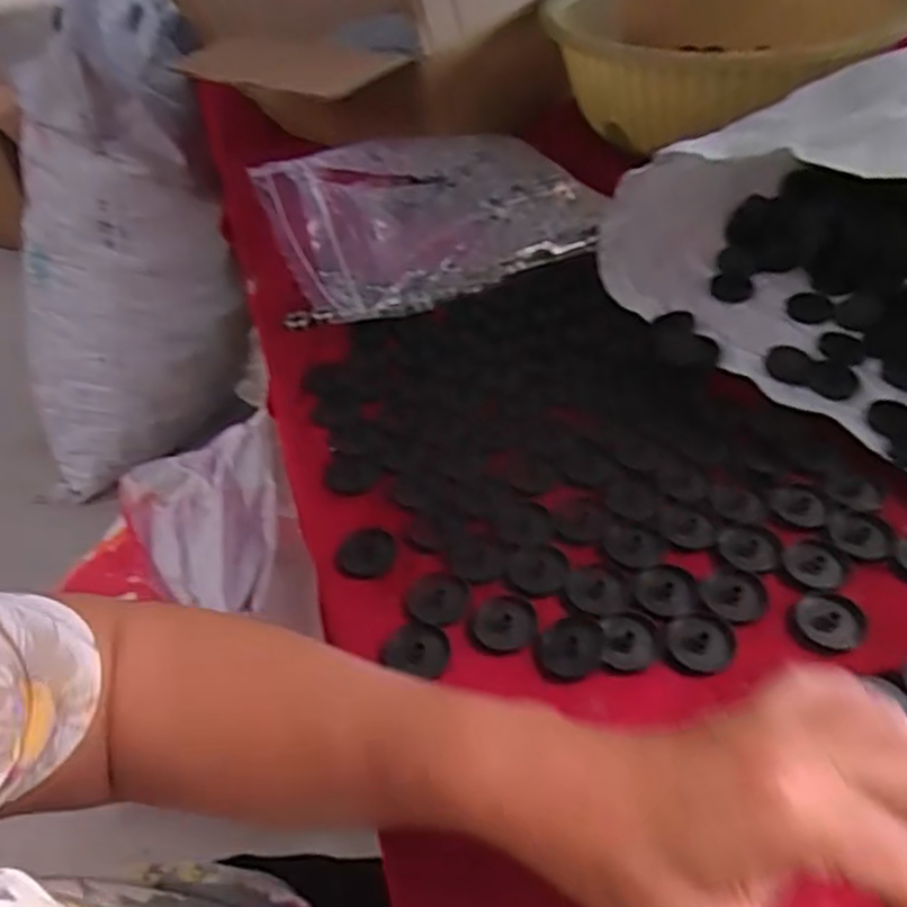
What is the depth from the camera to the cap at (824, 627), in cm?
38.5
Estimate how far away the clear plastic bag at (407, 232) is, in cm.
68.0
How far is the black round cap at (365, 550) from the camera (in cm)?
44.1
